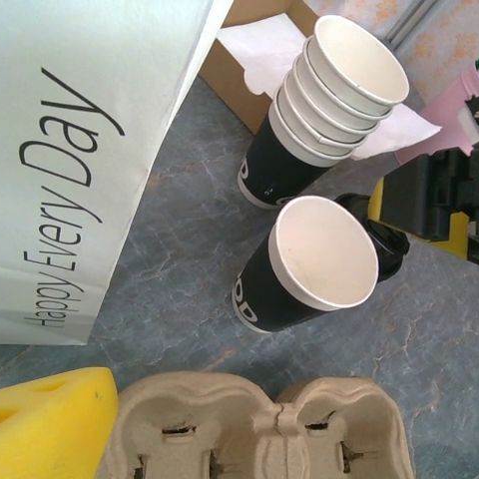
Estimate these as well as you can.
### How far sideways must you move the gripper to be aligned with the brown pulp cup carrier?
Left 75 millimeters

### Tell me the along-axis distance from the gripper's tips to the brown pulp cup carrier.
Around 103 millimeters

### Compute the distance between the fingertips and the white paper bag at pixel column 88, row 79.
Around 88 millimeters

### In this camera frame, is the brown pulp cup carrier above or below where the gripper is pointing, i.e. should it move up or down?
Down

